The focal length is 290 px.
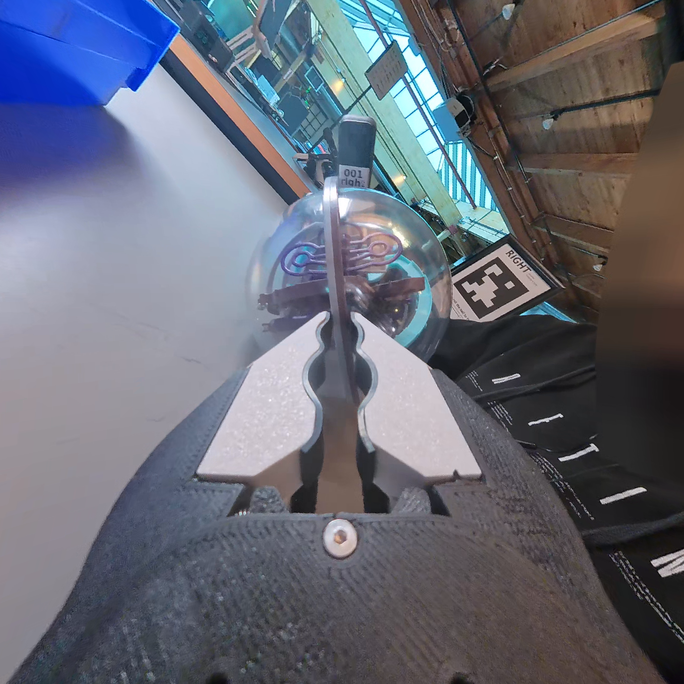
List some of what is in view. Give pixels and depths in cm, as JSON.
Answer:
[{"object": "black-and-white marker board", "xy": [495, 285], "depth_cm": 86.4}, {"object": "blue bin", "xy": [73, 48], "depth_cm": 18.4}, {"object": "maze ball", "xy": [400, 265], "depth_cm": 16.4}, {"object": "grey table", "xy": [128, 295], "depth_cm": 16.4}]

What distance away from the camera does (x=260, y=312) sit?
175 millimetres

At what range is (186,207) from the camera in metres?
0.286

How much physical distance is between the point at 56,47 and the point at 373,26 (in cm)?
718.5

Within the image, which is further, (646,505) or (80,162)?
(646,505)

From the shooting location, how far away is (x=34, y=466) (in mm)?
93

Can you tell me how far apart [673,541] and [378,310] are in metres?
0.301

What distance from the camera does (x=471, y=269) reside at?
35.98 inches

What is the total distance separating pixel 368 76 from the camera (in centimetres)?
247.4

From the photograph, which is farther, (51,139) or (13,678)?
(51,139)

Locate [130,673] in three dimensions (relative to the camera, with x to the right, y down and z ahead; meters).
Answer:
(-0.027, 0.043, 0.037)

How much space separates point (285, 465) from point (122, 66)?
36.1cm

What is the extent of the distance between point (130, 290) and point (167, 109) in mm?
438

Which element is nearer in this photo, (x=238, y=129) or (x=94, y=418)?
(x=94, y=418)

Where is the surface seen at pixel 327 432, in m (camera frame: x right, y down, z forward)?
(-0.012, 0.076, 0.241)

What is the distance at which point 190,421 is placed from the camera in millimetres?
76

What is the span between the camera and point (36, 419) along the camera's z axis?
3.96 inches

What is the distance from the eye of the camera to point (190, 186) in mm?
324
